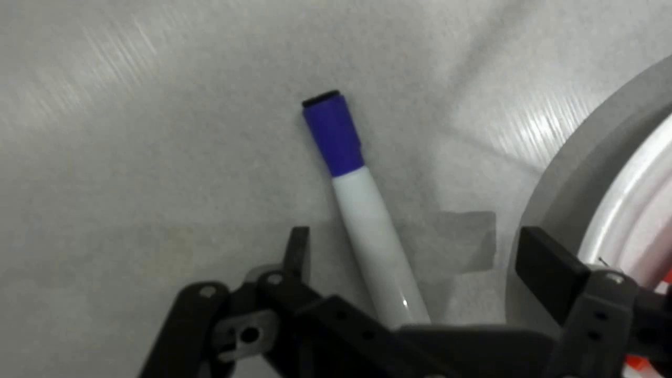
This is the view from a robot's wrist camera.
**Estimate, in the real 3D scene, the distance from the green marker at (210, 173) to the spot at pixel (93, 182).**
No green marker in view, so I can't say.

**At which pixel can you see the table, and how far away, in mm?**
(158, 173), 170 mm

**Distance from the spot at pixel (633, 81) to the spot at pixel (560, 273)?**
95 mm

